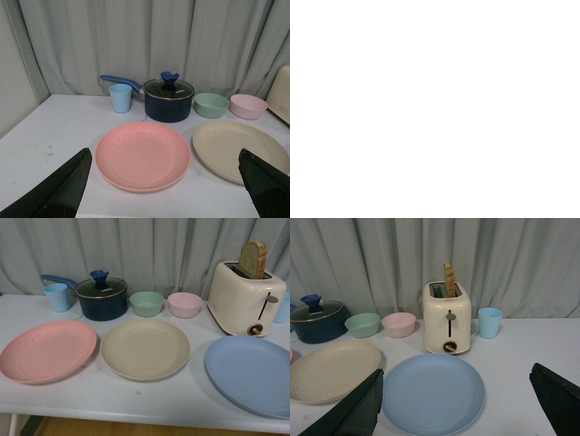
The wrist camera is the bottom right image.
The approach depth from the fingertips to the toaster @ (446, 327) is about 33.5 cm.
